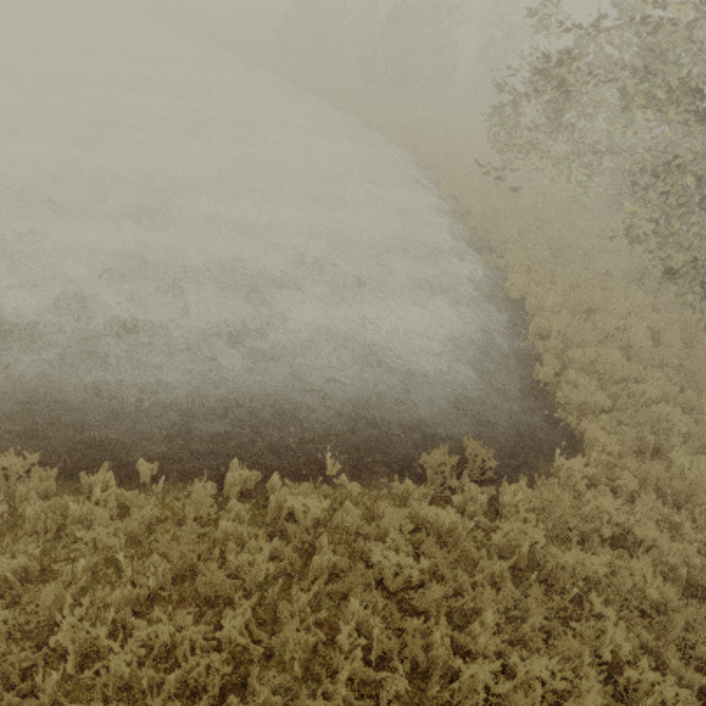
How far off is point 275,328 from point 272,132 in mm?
13503

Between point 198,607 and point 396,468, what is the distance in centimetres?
324

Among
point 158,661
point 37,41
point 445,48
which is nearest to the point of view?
point 158,661

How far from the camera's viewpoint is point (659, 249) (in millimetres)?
11388

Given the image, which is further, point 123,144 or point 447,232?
point 123,144

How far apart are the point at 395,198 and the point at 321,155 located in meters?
4.23

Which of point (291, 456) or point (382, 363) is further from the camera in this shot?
point (382, 363)

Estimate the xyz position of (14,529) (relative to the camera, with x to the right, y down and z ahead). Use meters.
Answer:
(-3.76, 1.92, 6.42)

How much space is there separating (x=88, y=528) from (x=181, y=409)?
2.18 metres

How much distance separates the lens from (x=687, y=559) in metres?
7.69

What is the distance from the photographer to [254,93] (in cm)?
2485

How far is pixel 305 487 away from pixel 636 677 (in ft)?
12.9

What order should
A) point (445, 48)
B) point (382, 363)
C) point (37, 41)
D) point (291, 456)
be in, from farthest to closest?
point (445, 48)
point (37, 41)
point (382, 363)
point (291, 456)

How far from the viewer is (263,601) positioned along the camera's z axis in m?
6.41

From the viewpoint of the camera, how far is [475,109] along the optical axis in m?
28.8

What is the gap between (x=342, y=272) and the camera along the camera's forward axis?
1298cm

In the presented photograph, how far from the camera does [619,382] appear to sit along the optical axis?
36.6ft

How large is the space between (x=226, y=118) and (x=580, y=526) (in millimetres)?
20029

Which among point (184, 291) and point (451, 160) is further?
point (451, 160)

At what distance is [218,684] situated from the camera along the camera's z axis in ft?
17.7

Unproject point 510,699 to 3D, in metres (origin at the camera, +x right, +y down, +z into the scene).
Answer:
(1.50, 3.27, 5.83)
